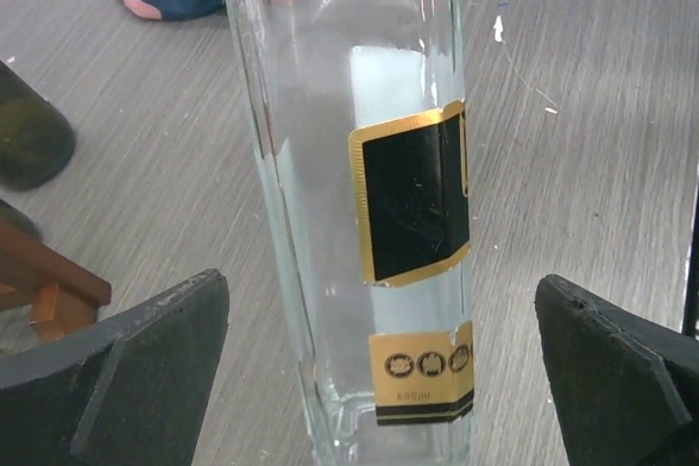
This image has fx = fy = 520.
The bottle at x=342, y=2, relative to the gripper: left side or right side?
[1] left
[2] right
[1]
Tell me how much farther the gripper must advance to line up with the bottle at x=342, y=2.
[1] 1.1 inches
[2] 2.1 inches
[2]
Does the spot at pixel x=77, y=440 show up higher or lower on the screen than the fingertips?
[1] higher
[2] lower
[2]
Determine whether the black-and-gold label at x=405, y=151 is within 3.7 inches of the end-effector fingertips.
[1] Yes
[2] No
[1]
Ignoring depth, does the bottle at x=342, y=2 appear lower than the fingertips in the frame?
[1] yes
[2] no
[2]
